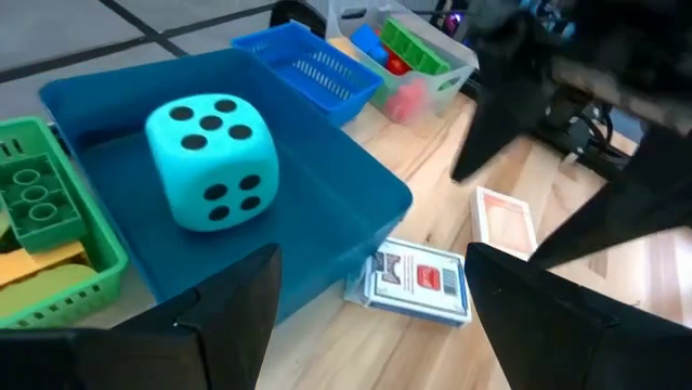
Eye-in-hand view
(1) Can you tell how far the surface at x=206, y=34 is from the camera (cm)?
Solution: 209.9 cm
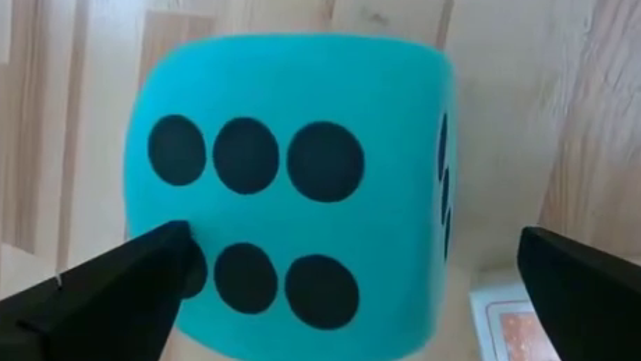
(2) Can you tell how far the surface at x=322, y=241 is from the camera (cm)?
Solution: 9.7 cm
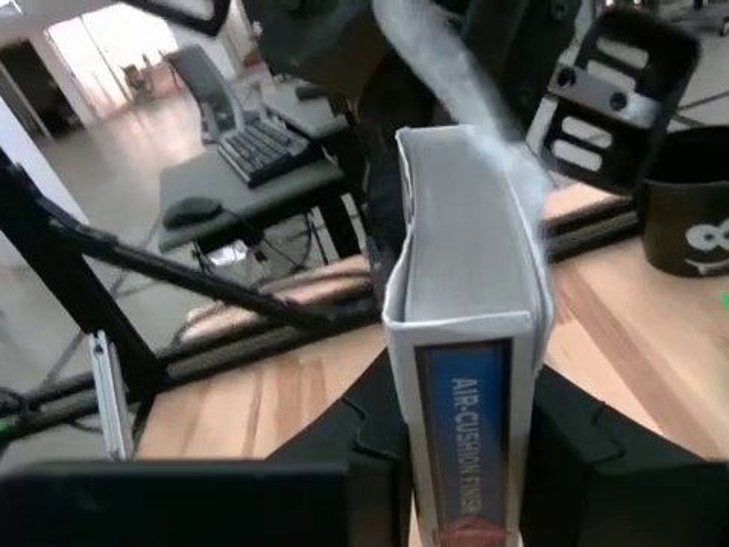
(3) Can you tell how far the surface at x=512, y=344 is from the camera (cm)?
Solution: 6.4 cm
